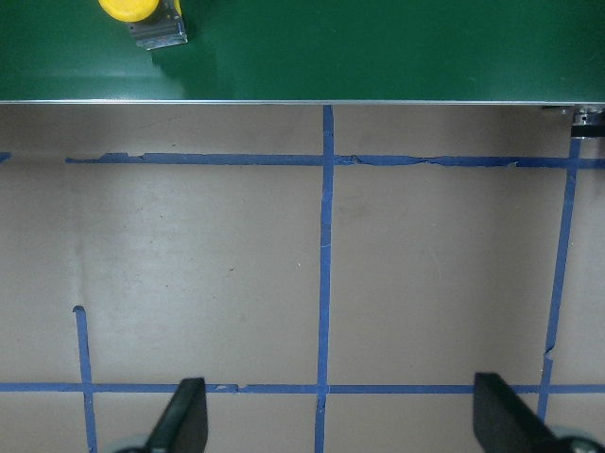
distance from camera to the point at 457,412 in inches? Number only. 18.4
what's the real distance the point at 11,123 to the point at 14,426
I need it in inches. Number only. 12.5
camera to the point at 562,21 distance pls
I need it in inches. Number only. 13.2
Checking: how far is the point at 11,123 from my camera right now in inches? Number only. 16.0
